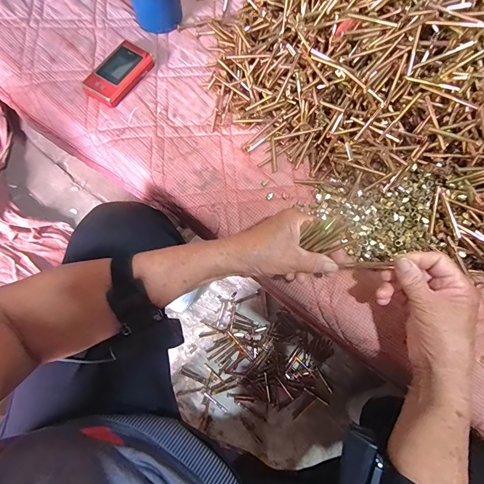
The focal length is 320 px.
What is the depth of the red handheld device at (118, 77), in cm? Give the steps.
Opposite edges: (141, 48), (95, 98)
Real span ≈ 10.2 cm
Span in pixels = √((141 − 95)² + (98 − 48)²) = 68 px
Depth = focal length × real span / span in pixels = 320 × 10.2 / 68 = 48.0 cm
